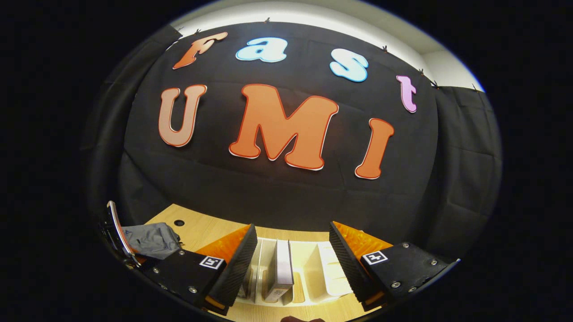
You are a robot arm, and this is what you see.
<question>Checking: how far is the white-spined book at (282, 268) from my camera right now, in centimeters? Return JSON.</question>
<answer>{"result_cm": 19.9}</answer>
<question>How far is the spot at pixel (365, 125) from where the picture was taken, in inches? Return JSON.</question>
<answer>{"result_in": 19.5}</answer>
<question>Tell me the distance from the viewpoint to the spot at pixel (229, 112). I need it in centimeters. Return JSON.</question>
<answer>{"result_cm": 47.8}</answer>
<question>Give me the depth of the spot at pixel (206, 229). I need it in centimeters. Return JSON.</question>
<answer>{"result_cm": 51.2}</answer>
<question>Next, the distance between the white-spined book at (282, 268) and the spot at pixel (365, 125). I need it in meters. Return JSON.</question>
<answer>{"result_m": 0.590}</answer>
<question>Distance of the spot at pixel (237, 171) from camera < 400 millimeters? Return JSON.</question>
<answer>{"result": false}</answer>
